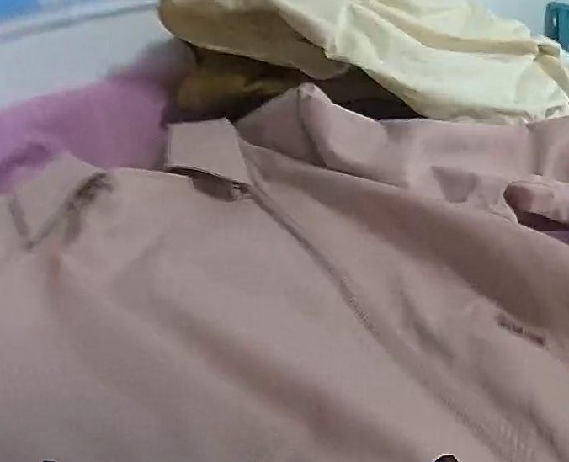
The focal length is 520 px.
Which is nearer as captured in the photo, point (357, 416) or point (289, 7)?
point (357, 416)

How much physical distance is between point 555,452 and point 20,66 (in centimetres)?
51.1

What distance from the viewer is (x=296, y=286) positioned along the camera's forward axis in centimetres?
30.5

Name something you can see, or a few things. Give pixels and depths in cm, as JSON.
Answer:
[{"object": "collar", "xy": [205, 156], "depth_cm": 41.6}, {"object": "dusty-pink jacket", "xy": [289, 358], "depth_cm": 26.0}]

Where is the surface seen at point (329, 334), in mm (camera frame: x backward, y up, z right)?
(-280, -56, 25)

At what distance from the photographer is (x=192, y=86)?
500 millimetres

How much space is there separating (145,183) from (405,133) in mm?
210

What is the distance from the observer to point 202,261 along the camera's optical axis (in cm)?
30.7

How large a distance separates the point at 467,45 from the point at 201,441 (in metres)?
0.462

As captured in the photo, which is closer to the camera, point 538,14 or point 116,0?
point 116,0

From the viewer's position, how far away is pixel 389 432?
0.744 ft

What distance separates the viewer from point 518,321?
297 mm

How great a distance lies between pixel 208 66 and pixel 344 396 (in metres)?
0.367

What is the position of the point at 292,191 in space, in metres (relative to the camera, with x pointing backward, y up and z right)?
(-0.388, 0.030, 0.006)

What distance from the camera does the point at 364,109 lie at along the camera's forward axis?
18.04 inches

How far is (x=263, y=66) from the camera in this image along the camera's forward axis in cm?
47.4

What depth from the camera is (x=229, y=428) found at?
0.227m

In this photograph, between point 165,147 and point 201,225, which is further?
point 165,147
